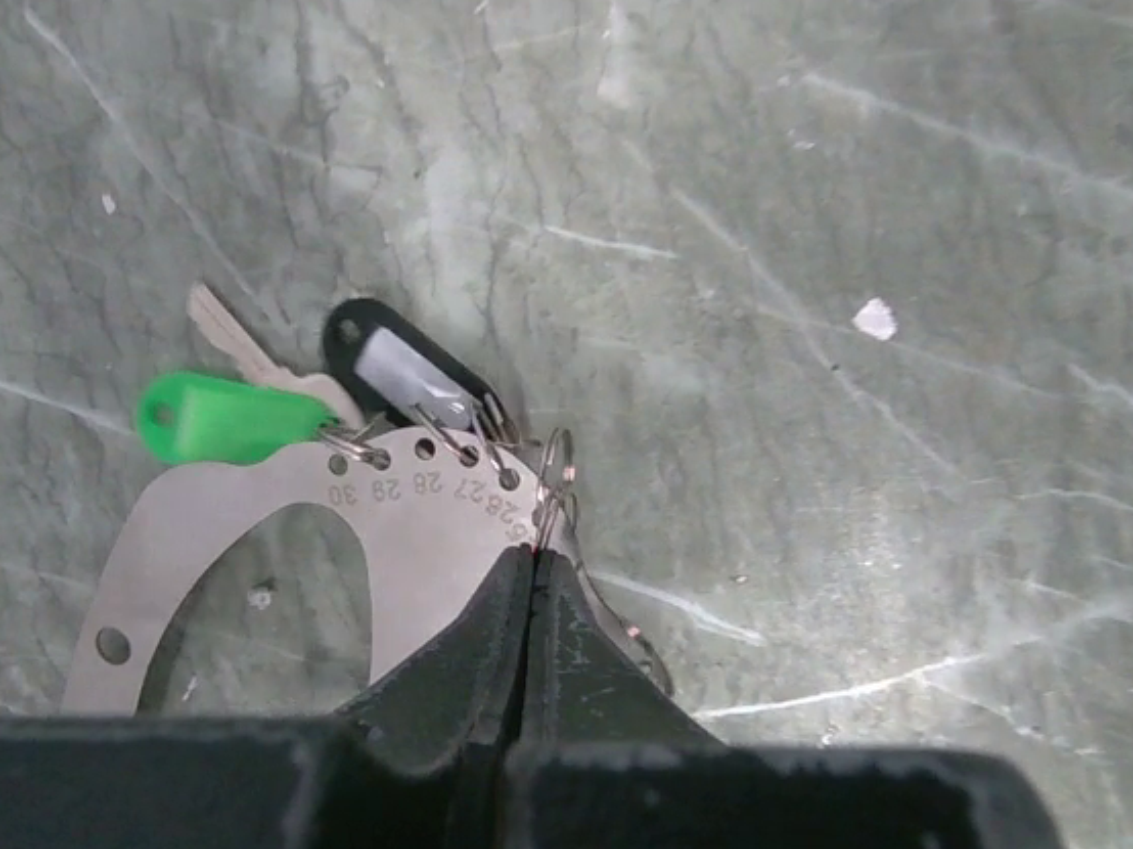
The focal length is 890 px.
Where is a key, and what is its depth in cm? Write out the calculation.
Location: (219, 328)
Edge pixels: (189, 306), (356, 428)
Size in pixels = √((356 − 189)² + (428 − 306)²) = 207 px
Actual size ≈ 4.9 cm
Distance from the camera = focal length × actual size ÷ size in pixels = 890 × 4.9 ÷ 207 = 21.1 cm
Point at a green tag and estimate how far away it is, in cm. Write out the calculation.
Location: (207, 418)
Edge pixels: (136, 418), (334, 418)
Size in pixels = 334 − 136 = 198 px
Actual size ≈ 4.3 cm
Distance from the camera = focal length × actual size ÷ size in pixels = 890 × 4.3 ÷ 198 = 19.3 cm
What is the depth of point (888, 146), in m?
0.205
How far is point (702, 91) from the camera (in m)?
0.204
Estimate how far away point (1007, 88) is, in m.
0.205
